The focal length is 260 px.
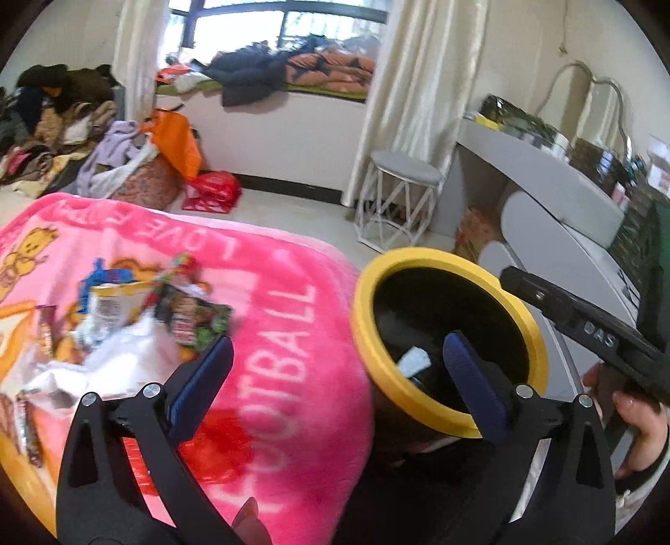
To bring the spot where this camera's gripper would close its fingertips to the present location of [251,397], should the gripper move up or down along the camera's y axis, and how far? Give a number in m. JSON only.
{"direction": "down", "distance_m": 0.073}

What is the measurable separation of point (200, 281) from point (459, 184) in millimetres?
1447

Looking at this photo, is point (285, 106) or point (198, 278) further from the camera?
point (285, 106)

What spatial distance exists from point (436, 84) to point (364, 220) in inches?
32.66

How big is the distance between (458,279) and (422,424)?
23.7cm

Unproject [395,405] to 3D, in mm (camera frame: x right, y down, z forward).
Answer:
(56, 126, 207)

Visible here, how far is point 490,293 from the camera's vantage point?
0.346 m

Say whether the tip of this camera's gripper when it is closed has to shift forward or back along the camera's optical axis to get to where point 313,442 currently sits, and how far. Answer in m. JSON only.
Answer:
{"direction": "forward", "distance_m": 0.040}

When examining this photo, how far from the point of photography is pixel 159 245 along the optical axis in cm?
28.9

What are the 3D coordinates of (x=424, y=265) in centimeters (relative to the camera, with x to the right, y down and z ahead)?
(13.0, -0.3, 36.0)

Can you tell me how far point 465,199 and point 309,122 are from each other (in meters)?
1.012

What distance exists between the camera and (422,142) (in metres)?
1.174

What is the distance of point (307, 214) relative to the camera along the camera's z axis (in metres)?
1.439

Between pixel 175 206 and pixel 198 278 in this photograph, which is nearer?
pixel 198 278

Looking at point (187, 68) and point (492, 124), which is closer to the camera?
point (492, 124)

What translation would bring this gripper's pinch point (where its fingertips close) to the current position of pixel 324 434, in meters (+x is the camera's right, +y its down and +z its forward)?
(-0.008, 0.102, 0.049)

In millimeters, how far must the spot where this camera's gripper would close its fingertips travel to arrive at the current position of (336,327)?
139

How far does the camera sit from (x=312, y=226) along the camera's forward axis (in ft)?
4.426

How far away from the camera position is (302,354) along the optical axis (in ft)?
0.763

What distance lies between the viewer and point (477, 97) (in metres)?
1.025

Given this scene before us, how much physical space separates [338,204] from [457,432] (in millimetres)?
1507

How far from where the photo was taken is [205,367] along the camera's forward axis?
3.23 inches

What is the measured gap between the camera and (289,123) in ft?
4.181

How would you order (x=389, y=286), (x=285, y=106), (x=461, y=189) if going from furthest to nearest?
1. (x=461, y=189)
2. (x=285, y=106)
3. (x=389, y=286)

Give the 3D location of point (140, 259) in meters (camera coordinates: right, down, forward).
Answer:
(-0.250, -0.010, 0.264)

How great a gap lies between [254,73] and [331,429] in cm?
150.6

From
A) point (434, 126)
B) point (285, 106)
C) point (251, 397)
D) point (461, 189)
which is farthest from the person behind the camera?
point (461, 189)
